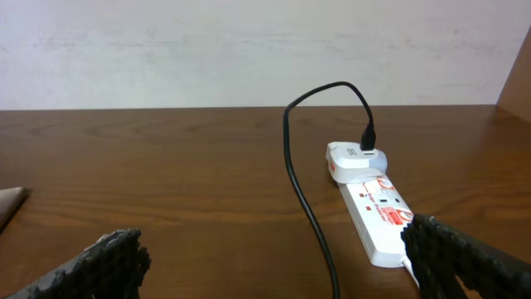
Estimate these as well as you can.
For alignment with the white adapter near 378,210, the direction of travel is right.
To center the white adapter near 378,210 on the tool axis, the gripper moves 13 centimeters to the right and 12 centimeters down.
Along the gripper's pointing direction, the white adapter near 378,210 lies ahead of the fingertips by 18 centimeters.
